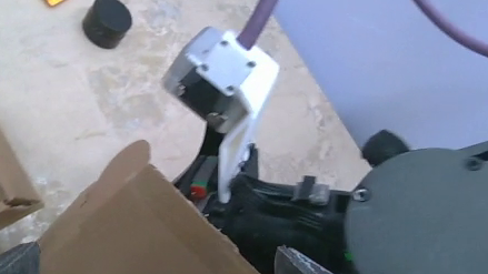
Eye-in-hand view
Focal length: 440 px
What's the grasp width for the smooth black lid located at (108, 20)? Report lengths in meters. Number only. 0.042
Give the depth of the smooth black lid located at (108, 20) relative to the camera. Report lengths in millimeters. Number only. 445
